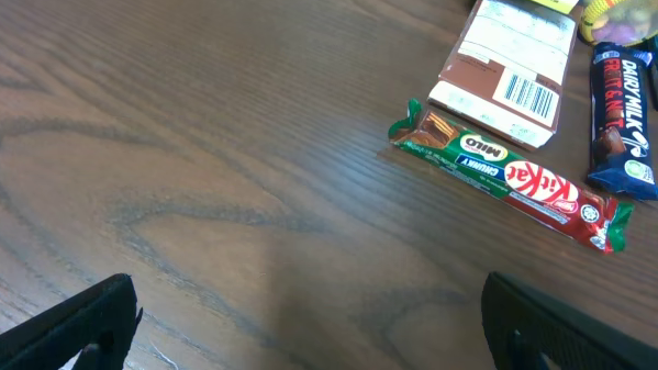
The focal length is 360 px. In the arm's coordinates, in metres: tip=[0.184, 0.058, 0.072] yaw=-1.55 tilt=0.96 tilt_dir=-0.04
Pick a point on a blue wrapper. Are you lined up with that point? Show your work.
Blue wrapper: pixel (622, 171)
Spot straight below the gripper: (286, 335)
Gap right in the picture ≈ 0.194 m
Gap up in the picture ≈ 0.089 m
Picture right, in the arm's axes = (cos(yaw), sin(yaw)) = (cos(-1.55), sin(-1.55)) = (0.021, -1.000)
Picture up, in the arm's axes = (-sin(yaw), cos(yaw)) = (1.000, 0.021)
Move = gap right · picture right + gap up · picture up = 0.194 · (0.021, -1.000) + 0.089 · (1.000, 0.021) = (0.093, -0.192) m
Goal = tip + move = (0.184, 0.058) + (0.093, -0.192) = (0.277, -0.134) m
Length of the move = √(0.093² + (-0.192)²) = 0.213 m
Lined up (within 0.02 m)? 0.213 ≥ 0.02, so no
